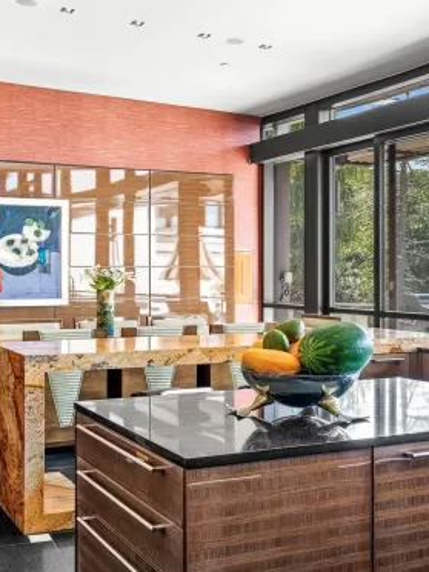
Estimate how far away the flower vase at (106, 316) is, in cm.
547.3
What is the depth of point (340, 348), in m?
1.970
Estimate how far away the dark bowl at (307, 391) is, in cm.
202.1
